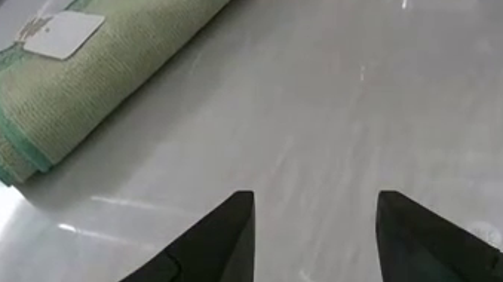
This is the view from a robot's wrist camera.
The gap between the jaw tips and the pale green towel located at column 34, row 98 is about 0.196 m.
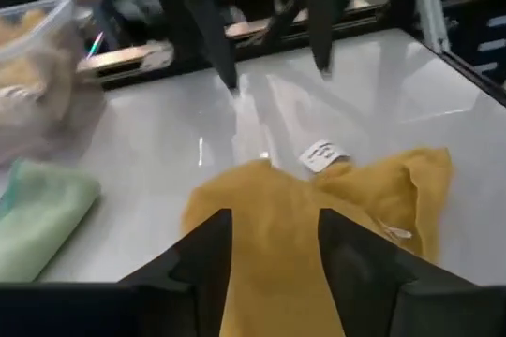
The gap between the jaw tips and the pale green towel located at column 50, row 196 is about 0.288 m.
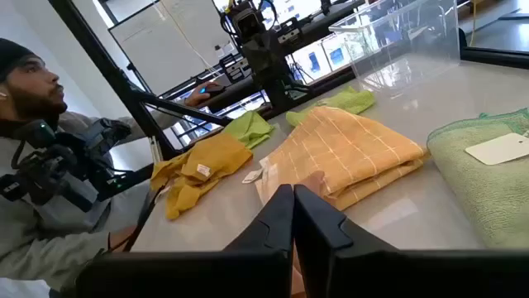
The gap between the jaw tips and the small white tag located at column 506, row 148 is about 0.268 m.
